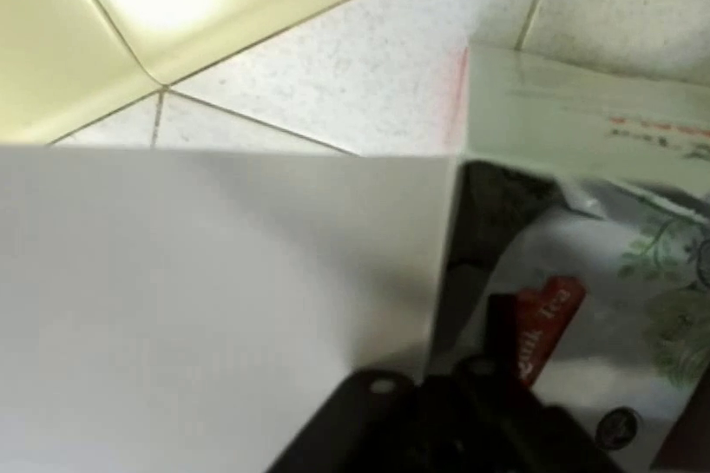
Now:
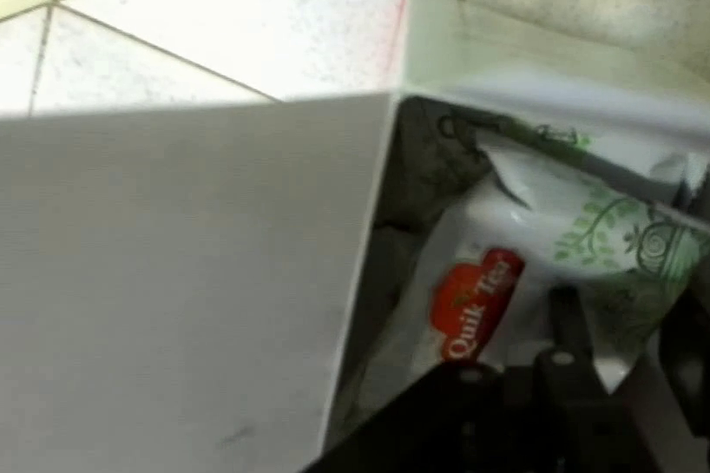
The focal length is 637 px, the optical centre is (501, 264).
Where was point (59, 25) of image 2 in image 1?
[169, 108]
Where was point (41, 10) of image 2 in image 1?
[154, 97]
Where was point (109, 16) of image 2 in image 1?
[211, 95]
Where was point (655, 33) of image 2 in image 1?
[703, 62]
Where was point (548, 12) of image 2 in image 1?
[600, 53]
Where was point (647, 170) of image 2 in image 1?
[702, 195]
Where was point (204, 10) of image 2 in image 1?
[290, 83]
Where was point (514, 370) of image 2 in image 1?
on the gripper
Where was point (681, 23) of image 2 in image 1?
out of view
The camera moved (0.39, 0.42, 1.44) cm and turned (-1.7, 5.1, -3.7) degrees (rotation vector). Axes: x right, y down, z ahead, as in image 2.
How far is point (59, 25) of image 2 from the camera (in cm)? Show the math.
Match in image 1: (169, 108)
Lens distortion: small
Without the rotation = (169, 108) rotated by (1.7, -5.1, 3.7) degrees = (102, 55)
Disparity in x = 102 − 59 = 43 px
Pixels from centre = 102 − 501 = -399 px
Depth = (focal length × move right − pixels from centre × move ahead) ÷ disparity = (637 × 0.39 − (-399) × 1.44) ÷ 43 = (248.43 − (-574.56)) ÷ 43 = 822.99 ÷ 43 = 19.1 cm
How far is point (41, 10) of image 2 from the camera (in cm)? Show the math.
Match in image 1: (154, 97)
Lens distortion: small
Without the rotation = (154, 97) rotated by (1.7, -5.1, 3.7) degrees = (86, 41)
Disparity in x = 86 − 41 = 45 px
Pixels from centre = 86 − 501 = -415 px
Depth = (focal length × move right − pixels from centre × move ahead) ÷ disparity = (637 × 0.39 − (-415) × 1.44) ÷ 45 = (248.43 − (-597.6)) ÷ 45 = 846.03 ÷ 45 = 18.8 cm
